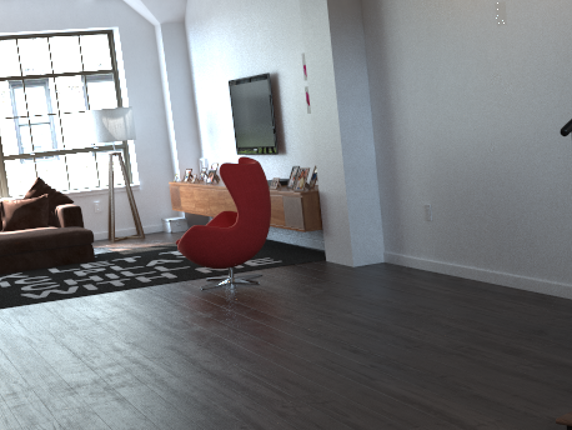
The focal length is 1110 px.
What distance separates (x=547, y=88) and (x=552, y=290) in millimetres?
1293

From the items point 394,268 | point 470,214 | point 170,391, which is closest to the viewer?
point 170,391

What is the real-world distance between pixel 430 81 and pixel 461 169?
2.43 ft

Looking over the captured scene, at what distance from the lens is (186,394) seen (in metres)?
5.51

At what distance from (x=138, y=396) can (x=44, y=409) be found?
0.45 metres

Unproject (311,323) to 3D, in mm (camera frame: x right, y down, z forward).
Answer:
(162, 686, 7024)

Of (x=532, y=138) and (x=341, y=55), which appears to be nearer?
(x=532, y=138)

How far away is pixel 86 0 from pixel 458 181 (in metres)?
7.32

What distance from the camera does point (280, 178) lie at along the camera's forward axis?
11603 mm

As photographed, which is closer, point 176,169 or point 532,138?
point 532,138

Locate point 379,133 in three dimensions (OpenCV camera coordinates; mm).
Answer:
(774, -676, 9232)

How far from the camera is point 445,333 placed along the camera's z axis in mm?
6262

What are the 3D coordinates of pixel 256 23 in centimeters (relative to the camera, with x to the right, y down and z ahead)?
(-29, -196, 1165)

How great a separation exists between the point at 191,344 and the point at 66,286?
11.4 feet

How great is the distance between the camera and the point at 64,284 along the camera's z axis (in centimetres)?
1015

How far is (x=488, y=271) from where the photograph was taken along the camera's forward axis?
7783 mm

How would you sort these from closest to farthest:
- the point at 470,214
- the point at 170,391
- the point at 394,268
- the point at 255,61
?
the point at 170,391, the point at 470,214, the point at 394,268, the point at 255,61

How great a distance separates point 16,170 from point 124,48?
6.58 feet

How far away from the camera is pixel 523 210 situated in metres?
7.28

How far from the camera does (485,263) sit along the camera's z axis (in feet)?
25.7

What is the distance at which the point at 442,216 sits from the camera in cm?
836

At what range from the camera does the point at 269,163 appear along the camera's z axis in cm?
1186

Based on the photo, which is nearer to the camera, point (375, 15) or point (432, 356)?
point (432, 356)
